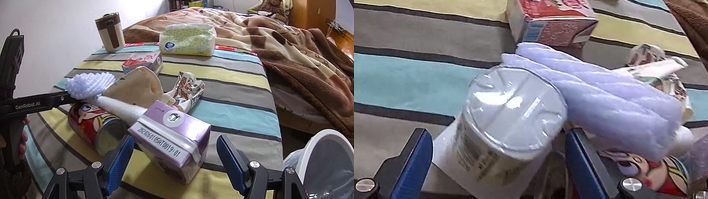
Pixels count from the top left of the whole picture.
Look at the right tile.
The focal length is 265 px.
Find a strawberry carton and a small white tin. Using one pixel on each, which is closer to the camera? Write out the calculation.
Strawberry carton: at (549, 19), depth: about 20.6 cm
Small white tin: at (508, 128), depth: about 10.0 cm
Comparison: 10.0 < 20.6
Closer to the camera: small white tin
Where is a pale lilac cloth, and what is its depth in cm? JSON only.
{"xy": [611, 102], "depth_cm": 11.3}
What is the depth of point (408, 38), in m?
0.200
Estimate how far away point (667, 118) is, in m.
0.106
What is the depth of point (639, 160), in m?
0.121
